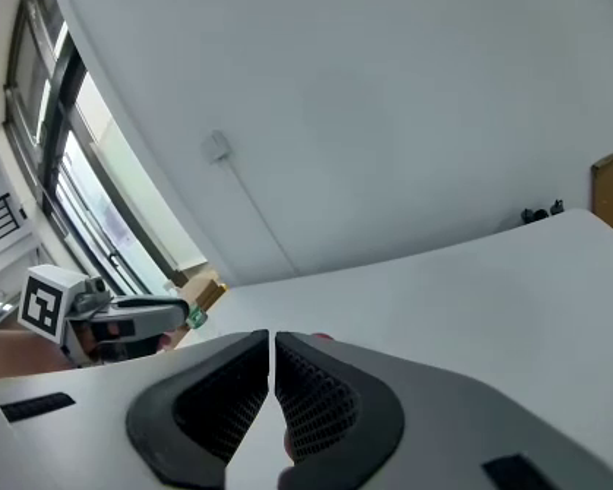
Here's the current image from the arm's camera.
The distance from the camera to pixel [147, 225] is 1390 millimetres.
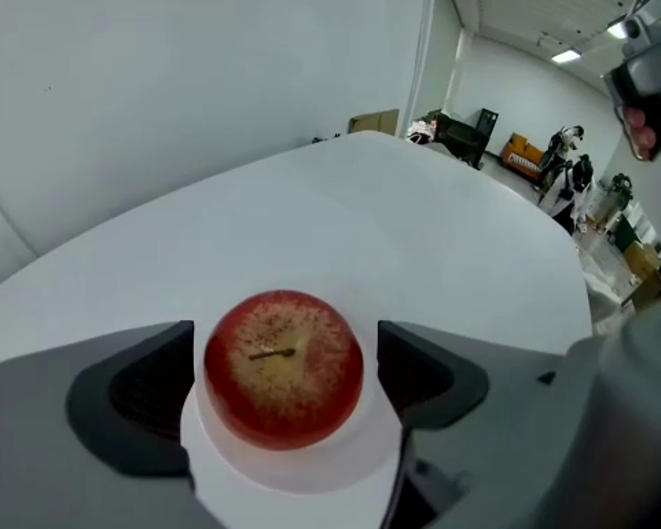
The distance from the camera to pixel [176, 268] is 166 millimetres.
